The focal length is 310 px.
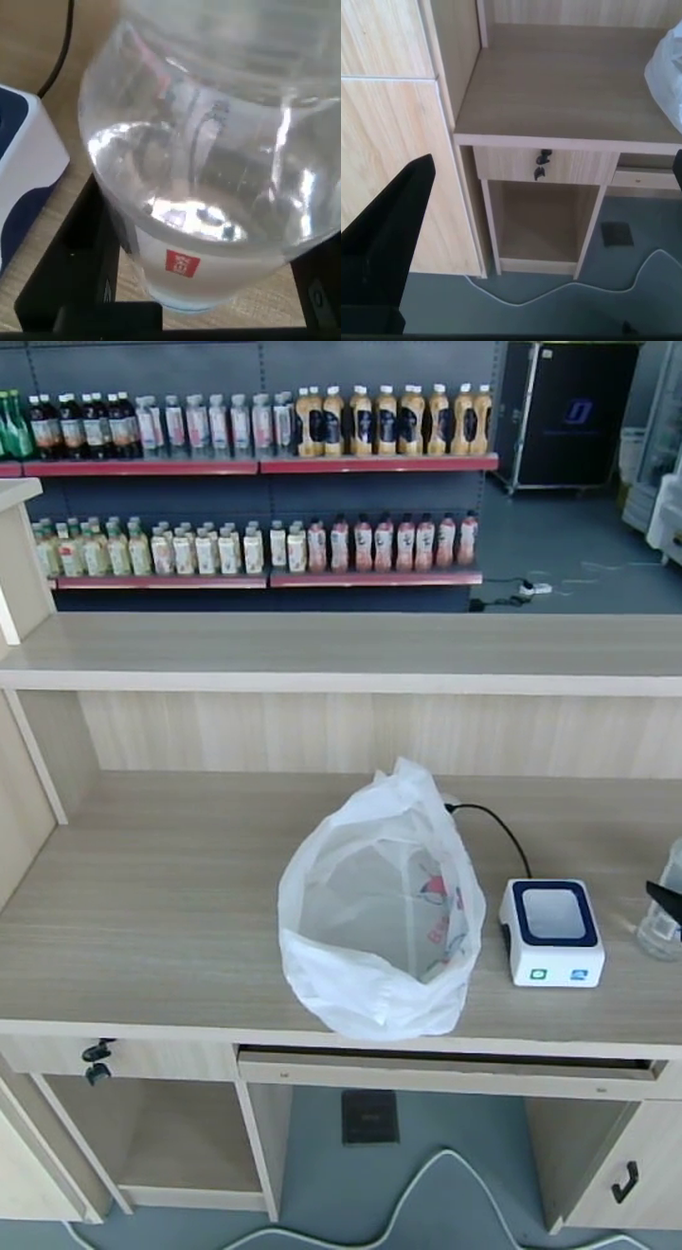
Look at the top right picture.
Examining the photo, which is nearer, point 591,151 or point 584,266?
point 591,151

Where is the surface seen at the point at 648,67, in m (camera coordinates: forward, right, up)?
(0.581, 0.259, 0.194)

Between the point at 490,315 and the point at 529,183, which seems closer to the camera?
the point at 490,315

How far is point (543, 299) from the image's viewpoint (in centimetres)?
95.6

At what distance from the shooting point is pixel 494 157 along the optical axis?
1.943 ft

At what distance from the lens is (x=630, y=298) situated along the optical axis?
0.95m

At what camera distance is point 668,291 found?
96.6 cm

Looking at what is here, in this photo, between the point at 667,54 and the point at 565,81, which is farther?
the point at 565,81

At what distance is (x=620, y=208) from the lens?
1147mm

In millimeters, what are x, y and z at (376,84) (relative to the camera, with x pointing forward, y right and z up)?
(477, -203, 129)

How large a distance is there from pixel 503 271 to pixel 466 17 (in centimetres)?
74.9

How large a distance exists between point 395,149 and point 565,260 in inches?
23.81

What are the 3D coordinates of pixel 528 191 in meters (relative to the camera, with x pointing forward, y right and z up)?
(1.091, 0.058, -0.076)

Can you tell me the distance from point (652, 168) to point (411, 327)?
803mm

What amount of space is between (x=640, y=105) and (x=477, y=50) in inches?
14.51

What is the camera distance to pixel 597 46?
72.6 cm

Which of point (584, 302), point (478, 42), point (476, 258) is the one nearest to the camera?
point (478, 42)

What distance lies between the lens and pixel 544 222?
1015 millimetres

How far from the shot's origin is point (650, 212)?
3.729ft

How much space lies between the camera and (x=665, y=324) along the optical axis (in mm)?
908

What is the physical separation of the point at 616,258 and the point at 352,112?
892mm

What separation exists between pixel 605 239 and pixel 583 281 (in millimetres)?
177

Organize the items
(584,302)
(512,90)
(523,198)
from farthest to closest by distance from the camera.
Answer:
(523,198) → (584,302) → (512,90)
